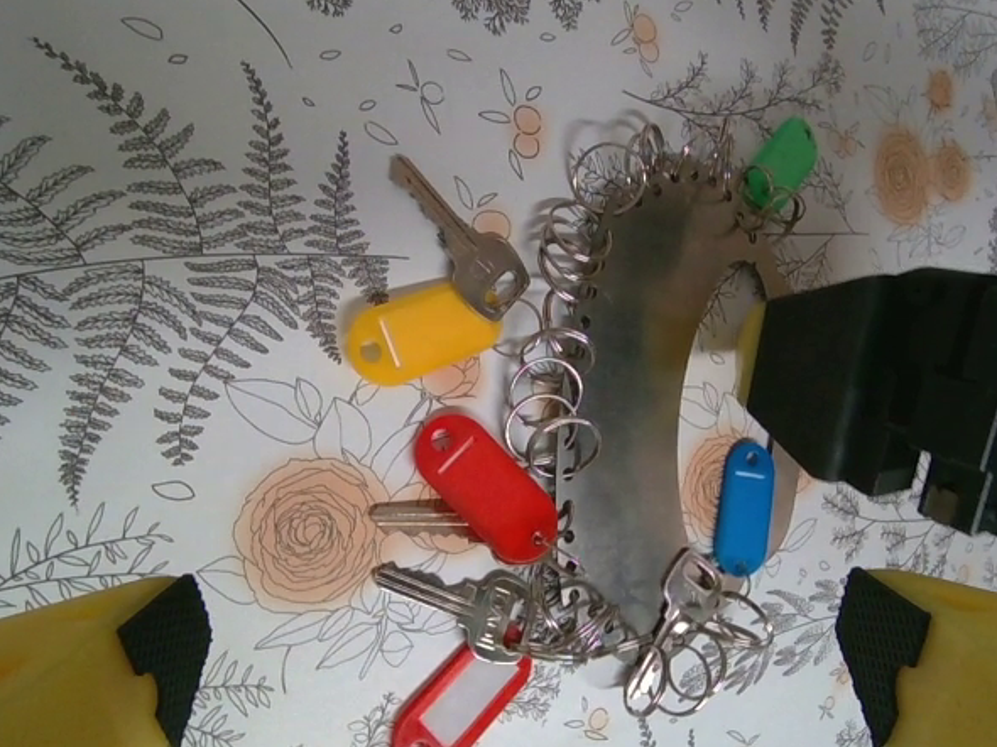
### which is further from the gripper's fingertips, the blue tag located at (744, 506) or the solid red tag located at (484, 484)? give the object's name.
the blue tag

### which object is closer to the fingertips, the green tag located at (781, 163) or the keys? just the name please.
the keys

### Keeping the yellow tag located at (406, 332) where it is, which way must the green tag located at (781, 163) be moved to reach it, right or left?
left

### Down or up: in the picture, where is the green tag located at (781, 163) compared with the yellow tag located at (406, 332)?
up

